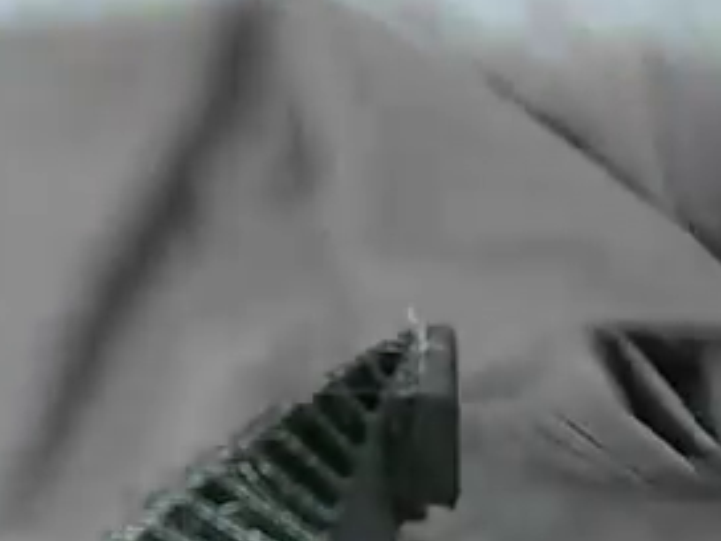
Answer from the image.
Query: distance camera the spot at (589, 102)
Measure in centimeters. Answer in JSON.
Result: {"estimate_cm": 26.2}
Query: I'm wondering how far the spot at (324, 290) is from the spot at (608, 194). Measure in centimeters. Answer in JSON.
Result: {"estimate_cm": 6.6}
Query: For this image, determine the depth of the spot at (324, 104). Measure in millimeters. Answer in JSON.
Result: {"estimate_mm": 262}
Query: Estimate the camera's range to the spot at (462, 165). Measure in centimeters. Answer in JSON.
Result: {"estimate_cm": 26.3}
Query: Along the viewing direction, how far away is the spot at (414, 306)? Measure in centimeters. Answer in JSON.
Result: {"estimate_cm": 26.4}
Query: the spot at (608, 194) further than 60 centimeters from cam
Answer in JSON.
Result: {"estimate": false}
